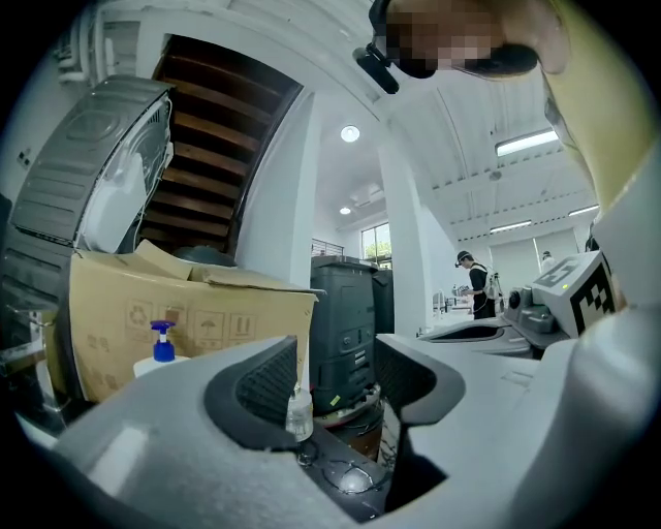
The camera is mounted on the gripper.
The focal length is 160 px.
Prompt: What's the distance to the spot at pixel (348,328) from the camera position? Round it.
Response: 87 cm

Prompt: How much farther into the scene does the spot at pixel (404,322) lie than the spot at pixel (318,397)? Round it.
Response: 35 cm

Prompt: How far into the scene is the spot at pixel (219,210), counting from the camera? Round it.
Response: 152 cm

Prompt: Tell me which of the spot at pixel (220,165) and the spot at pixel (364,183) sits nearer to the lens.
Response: the spot at pixel (220,165)

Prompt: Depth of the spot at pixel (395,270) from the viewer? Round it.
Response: 118 cm

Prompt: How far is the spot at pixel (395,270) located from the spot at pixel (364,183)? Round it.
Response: 503 cm

